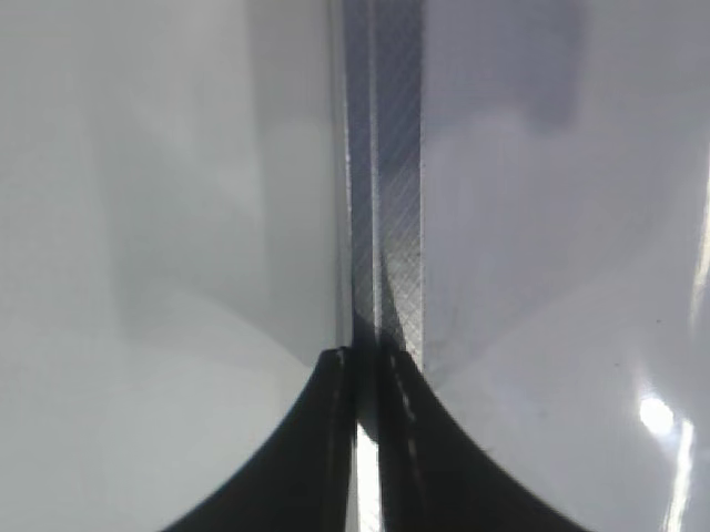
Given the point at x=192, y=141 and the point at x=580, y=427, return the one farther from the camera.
The point at x=580, y=427 is the farther one.
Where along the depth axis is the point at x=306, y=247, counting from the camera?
Estimated at 5 inches.
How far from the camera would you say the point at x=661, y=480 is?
Estimated at 6 inches.
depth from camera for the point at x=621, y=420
It's about 6 inches away.
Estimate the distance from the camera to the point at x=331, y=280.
I'd say 5 inches.
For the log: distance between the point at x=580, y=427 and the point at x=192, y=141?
approx 5 inches
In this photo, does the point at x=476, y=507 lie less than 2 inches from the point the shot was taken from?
no
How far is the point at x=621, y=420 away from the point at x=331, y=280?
Roughly 3 inches.
